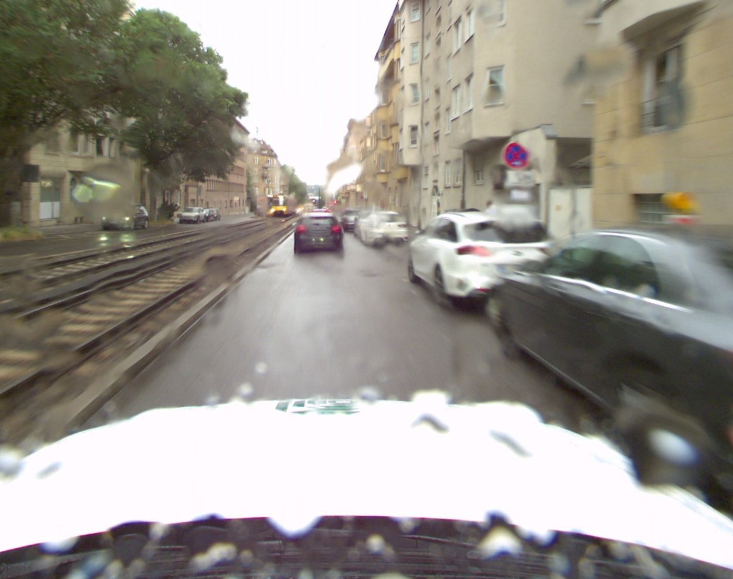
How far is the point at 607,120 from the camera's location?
38.3 feet

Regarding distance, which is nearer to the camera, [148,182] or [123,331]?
[123,331]

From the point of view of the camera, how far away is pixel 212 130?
3517cm

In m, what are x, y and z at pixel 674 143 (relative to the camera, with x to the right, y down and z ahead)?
(5.58, -2.69, 9.70)

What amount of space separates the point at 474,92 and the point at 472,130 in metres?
1.35

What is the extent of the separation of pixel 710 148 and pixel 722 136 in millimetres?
309

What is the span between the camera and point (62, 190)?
29.9m

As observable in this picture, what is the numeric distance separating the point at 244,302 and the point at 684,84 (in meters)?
8.64

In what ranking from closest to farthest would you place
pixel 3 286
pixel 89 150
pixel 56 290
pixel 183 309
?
pixel 183 309 < pixel 56 290 < pixel 3 286 < pixel 89 150

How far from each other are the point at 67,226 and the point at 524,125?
26.1 metres

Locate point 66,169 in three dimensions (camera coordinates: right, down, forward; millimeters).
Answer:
(-19428, -7501, 29917)

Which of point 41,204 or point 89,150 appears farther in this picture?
point 89,150

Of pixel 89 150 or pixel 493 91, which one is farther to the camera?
pixel 89 150

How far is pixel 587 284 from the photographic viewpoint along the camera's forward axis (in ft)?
13.3

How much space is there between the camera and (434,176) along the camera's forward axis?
1157 inches

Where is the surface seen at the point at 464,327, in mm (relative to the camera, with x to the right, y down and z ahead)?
(1300, 478, 7398)

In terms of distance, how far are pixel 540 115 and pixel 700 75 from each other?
8665 millimetres

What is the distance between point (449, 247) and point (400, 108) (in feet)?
94.3

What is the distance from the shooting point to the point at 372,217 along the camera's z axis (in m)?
21.0

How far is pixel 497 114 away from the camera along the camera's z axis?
1752 cm

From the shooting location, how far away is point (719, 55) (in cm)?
848

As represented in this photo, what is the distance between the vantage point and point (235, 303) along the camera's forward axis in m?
8.25

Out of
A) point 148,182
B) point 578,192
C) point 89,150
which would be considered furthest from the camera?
point 148,182
